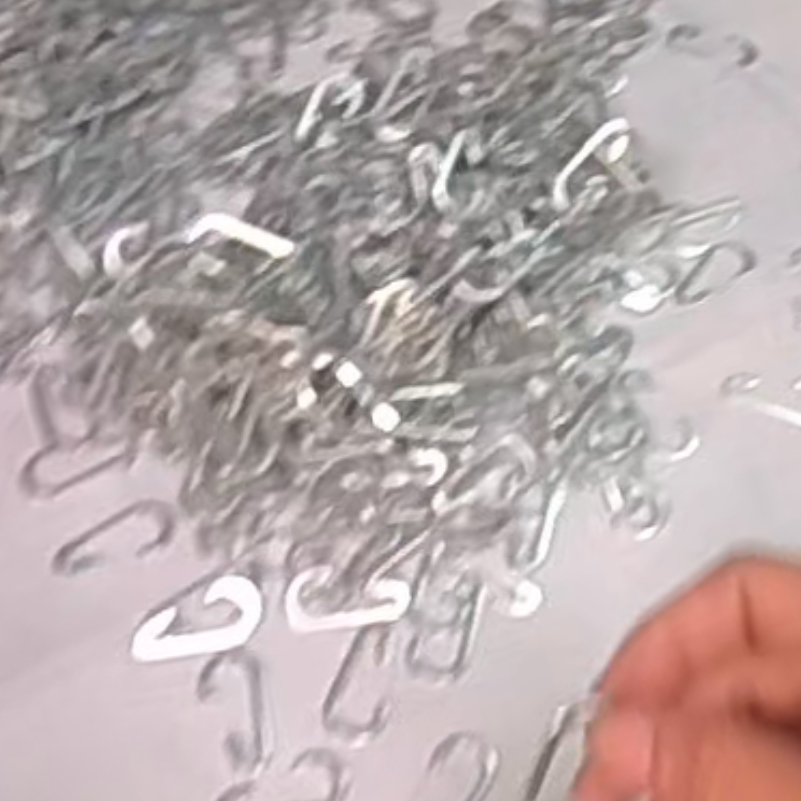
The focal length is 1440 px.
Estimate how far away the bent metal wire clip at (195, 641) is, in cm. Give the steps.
Endpoints: (135, 660), (260, 591)
Real size ≈ 4.3 cm
Apparent size = √((260 − 135)² + (660 − 591)²) = 143 px
Depth = focal length × real size / apparent size = 1440 × 4.3 / 143 = 43.3 cm
